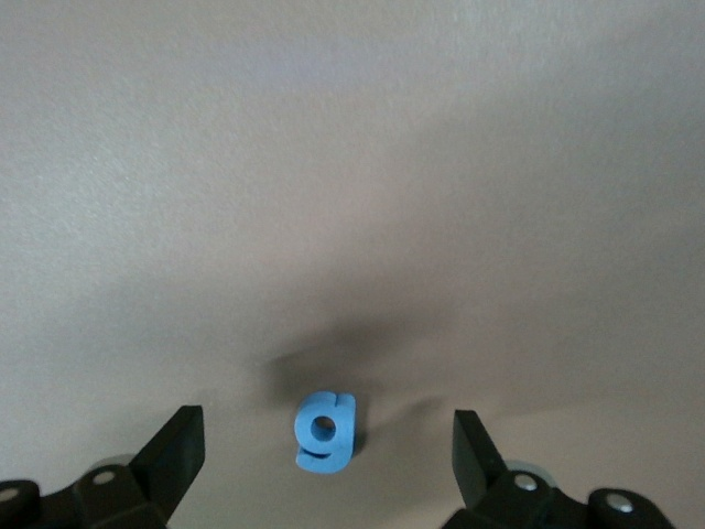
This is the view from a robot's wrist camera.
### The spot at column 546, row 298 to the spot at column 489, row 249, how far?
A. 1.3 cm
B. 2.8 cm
B

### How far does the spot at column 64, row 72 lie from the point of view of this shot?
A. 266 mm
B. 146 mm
B

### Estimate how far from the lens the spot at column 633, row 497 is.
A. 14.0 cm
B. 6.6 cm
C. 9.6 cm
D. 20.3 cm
C

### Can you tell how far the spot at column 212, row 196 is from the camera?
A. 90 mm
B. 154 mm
B

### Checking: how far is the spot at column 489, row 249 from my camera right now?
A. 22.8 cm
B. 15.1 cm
B

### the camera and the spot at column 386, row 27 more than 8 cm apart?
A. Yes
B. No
A

